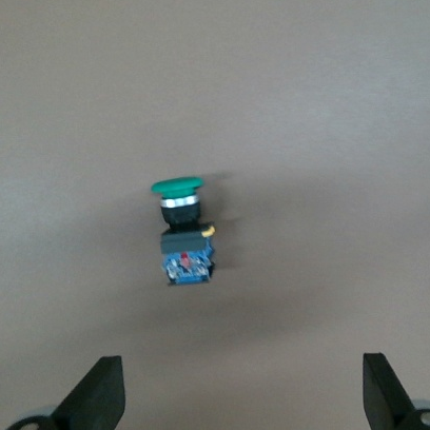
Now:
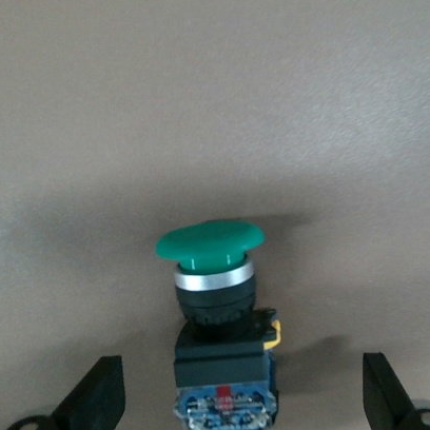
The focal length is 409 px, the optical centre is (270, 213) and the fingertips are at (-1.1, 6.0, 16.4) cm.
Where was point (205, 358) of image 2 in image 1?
[176, 240]
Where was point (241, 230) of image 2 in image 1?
[193, 179]
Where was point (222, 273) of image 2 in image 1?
[183, 198]
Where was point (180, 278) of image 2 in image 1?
[162, 202]
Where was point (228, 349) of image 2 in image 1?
[187, 235]
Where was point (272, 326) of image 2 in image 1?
[208, 226]
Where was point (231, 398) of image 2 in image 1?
[187, 259]
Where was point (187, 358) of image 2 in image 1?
[166, 240]
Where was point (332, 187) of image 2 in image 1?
[242, 160]
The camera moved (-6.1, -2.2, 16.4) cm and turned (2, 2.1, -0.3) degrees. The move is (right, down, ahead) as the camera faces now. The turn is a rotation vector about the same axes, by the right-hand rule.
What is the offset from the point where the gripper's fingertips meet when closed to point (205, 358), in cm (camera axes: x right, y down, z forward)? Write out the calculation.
Same point in image 1: (176, 240)
Lens distortion: small
Corrected for the turn = (176, 240) rotated by (-2, -2.1, 0.3) degrees = (160, 254)
Disparity in y = 254 − 358 = -104 px
Pixels from centre = 254 − 213 = 41 px
Depth = (focal length × move down − pixels from centre × move ahead) ÷ disparity = (409 × (-2.2) − 41 × 16.4) ÷ (-104) = (-899.8 − 672.4) ÷ (-104) = -1572.2 ÷ (-104) = 15.1 cm
Right of the camera = (x − centre x) × depth ÷ focal length = (205 − 270) × 15.1 ÷ 409 = -2.4 cm
Down from the camera = (y − centre y) × depth ÷ focal length = (358 − 213) × 15.1 ÷ 409 = 5.4 cm
From the fingertips = (right, down, depth) − fingertips = (-2.4, 5.4, 15.1) − (-1.1, 6.0, 16.4) = (-1.3, -0.6, -1.3) cm
Between the fingers? yes
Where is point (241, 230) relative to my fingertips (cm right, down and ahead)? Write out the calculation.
Same point in image 1: (193, 179)
Lens distortion: small
Corrected for the turn = (193, 179) rotated by (-2, -2.1, 0.3) degrees = (178, 193)
Disparity in x = 178 − 241 = -63 px
Pixels from centre = 178 − 270 = -92 px
Depth = (focal length × move right − pixels from centre × move ahead) ÷ disparity = (409 × (-6.1) − (-92) × 16.4) ÷ (-63) = (-2494.9 − (-1508.8)) ÷ (-63) = -986.1 ÷ (-63) = 15.7 cm
Right of the camera = (x − centre x) × depth ÷ focal length = (241 − 270) × 15.7 ÷ 409 = -1.1 cm
Down from the camera = (y − centre y) × depth ÷ focal length = (230 − 213) × 15.7 ÷ 409 = 0.7 cm
From the fingertips = (right, down, depth) − fingertips = (-1.1, 0.7, 15.7) − (-1.1, 6.0, 16.4) = (0.0, -5.3, -0.7) cm
Between the fingers? no
